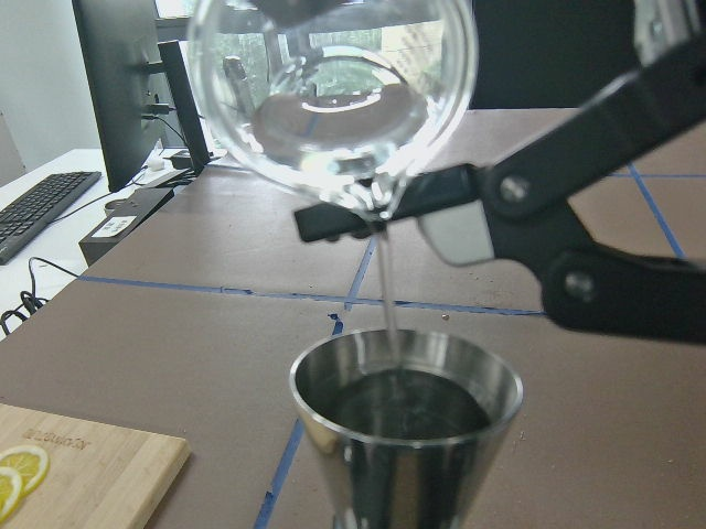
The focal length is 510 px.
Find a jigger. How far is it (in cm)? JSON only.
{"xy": [417, 397], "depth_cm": 21.2}
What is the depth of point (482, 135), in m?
1.095
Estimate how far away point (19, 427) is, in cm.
47.0
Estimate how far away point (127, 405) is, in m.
0.510
